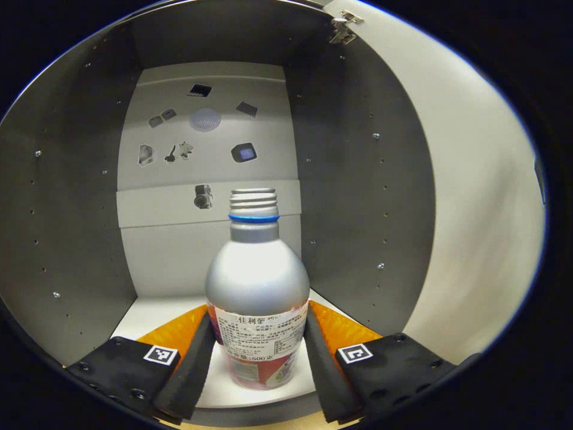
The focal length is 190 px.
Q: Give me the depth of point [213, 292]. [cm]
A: 8.9 centimeters, roughly.
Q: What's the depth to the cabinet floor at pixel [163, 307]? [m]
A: I'd estimate 0.252 meters.
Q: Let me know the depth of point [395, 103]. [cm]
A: Close to 13.9 centimeters.
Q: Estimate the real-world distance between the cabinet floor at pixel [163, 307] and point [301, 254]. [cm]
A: That's roughly 29.7 centimeters.
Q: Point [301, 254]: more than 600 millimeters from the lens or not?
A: no
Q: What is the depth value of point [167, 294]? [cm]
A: Looks like 28.9 centimeters.
